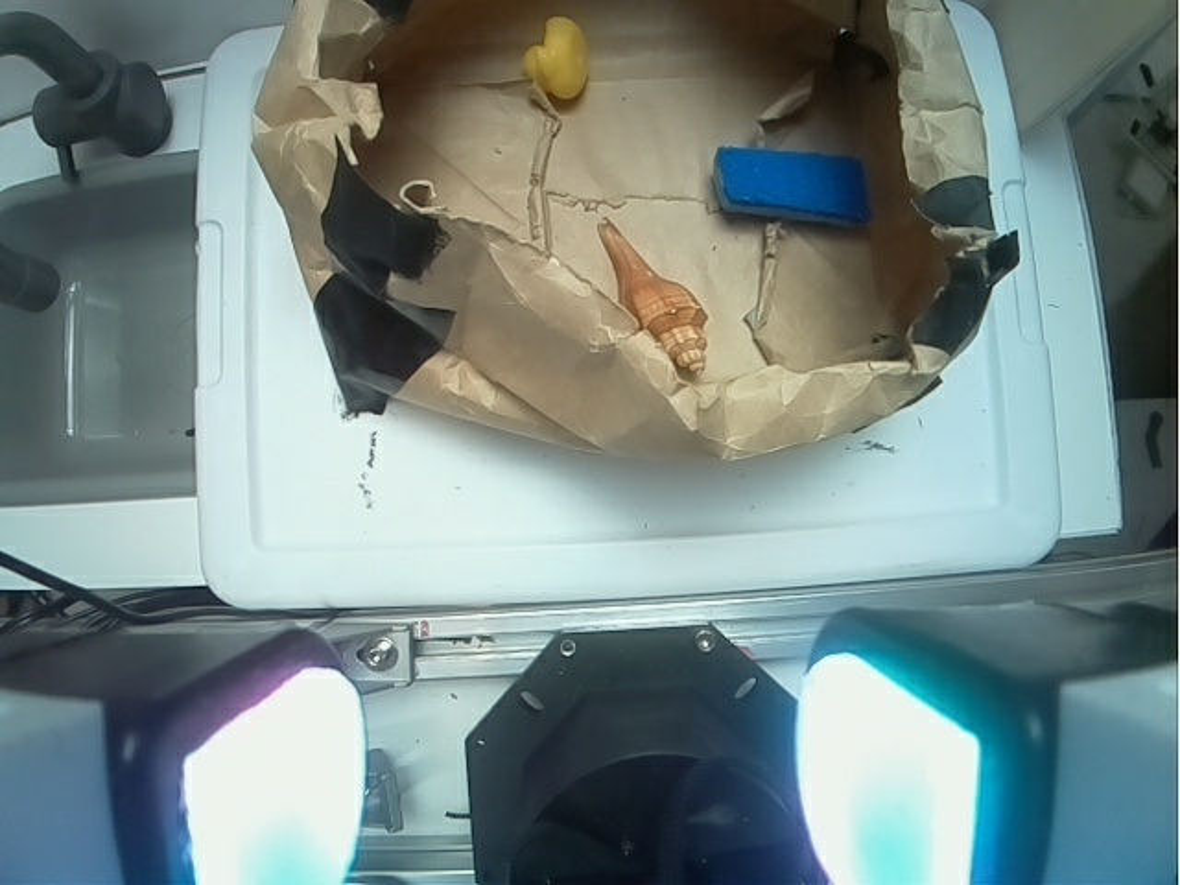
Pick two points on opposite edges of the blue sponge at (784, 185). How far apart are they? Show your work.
Physical span ≈ 7.2 cm
Opposite edges: (714, 178), (866, 194)
Span in pixels = √((866 − 714)² + (194 − 178)²) = 153 px
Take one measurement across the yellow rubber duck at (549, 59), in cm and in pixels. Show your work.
Physical span ≈ 3.1 cm
Opposite edges: (524, 59), (587, 59)
Span in pixels = 587 − 524 = 63 px
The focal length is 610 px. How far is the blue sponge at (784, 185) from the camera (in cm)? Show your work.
Distance from the camera = focal length × physical span ÷ span in pixels = 610 × 7.2 ÷ 153 = 28.7 cm
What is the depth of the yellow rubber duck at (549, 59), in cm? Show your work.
Distance from the camera = focal length × physical span ÷ span in pixels = 610 × 3.1 ÷ 63 = 30.0 cm
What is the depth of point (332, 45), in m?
0.20
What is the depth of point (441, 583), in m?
0.30
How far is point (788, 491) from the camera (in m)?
0.30
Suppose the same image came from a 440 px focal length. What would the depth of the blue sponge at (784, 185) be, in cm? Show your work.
Distance from the camera = focal length × physical span ÷ span in pixels = 440 × 7.2 ÷ 153 = 20.7 cm
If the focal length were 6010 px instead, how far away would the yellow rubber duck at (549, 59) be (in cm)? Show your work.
Distance from the camera = focal length × physical span ÷ span in pixels = 6010 × 3.1 ÷ 63 = 295.7 cm
